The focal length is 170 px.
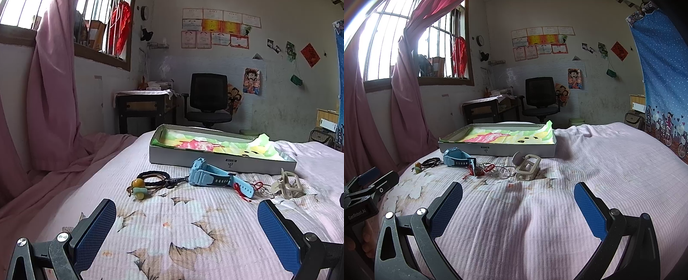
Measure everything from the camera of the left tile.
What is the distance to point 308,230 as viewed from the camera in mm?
134

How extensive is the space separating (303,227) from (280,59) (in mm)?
2638

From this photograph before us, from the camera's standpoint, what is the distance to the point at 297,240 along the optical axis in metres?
0.05

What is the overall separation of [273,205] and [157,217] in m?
0.14

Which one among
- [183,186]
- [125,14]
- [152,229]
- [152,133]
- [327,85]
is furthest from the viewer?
[327,85]

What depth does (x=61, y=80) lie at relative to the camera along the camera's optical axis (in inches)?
19.99

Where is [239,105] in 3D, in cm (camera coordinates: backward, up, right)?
(-220.5, 48.6, 92.8)

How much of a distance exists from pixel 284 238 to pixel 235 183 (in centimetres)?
20.3

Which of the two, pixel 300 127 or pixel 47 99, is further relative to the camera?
pixel 300 127

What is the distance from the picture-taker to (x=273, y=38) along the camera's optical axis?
1.88 m

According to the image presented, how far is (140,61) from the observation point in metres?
1.78

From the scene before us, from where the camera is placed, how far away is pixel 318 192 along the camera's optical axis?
9.10 inches

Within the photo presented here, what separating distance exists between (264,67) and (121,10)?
1.96 metres

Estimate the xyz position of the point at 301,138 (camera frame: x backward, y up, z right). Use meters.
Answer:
(-2.165, 0.066, 2.049)

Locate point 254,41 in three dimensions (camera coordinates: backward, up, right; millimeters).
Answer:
(-1946, 1441, 1135)

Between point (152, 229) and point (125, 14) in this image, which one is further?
point (125, 14)

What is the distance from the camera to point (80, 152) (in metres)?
0.69

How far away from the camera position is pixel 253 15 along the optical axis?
183.2cm

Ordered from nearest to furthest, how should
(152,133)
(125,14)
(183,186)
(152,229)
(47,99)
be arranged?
(152,229) < (183,186) < (47,99) < (152,133) < (125,14)

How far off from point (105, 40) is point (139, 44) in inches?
24.36

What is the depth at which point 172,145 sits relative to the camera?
0.46 metres

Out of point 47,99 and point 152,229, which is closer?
point 152,229

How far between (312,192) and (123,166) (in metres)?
0.39
